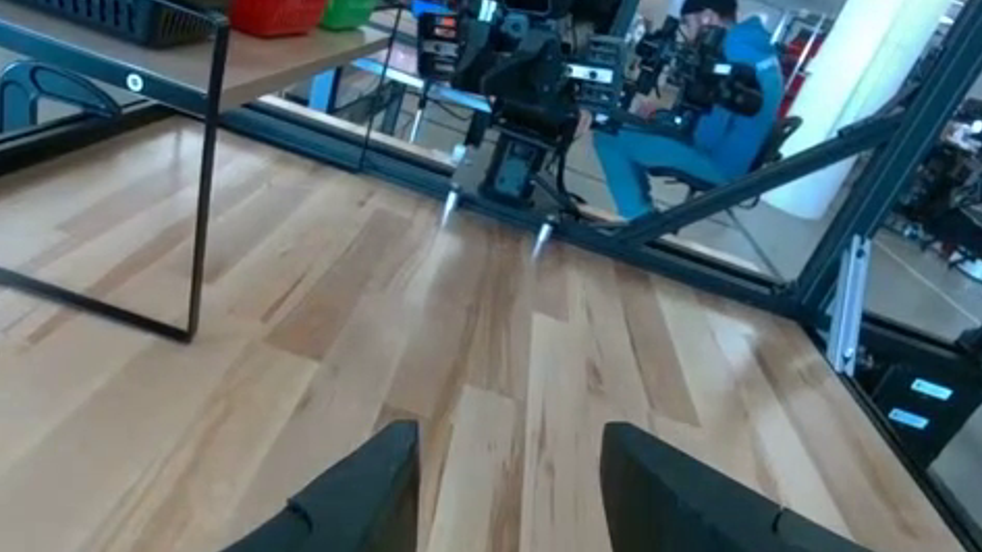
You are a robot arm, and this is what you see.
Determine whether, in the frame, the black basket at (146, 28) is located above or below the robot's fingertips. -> above
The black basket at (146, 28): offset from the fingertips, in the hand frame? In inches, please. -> left by 6.4 inches, up by 3.4 inches, forward by 10.0 inches
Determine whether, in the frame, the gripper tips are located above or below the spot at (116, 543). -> above
